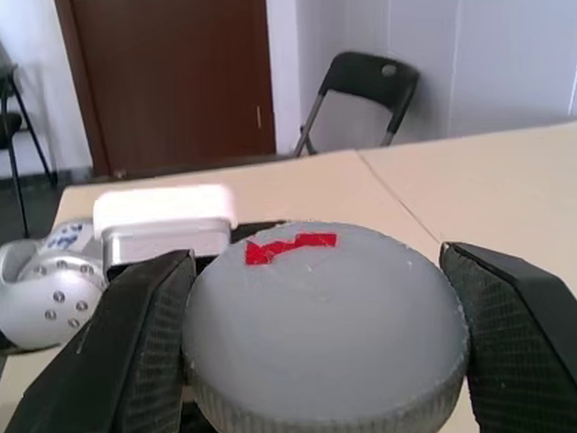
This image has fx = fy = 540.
the surface at 381,165 vs the surface at 363,376 nearer ... surface at 363,376
the surface at 420,315 range from camera (millimetres) ... 87
the surface at 354,404 vs the surface at 384,265 nearer ... surface at 354,404
farthest of the surface at 217,332 and the surface at 210,224 ... surface at 210,224
distance from the surface at 384,265 to the surface at 381,165 (millimetres) ... 617
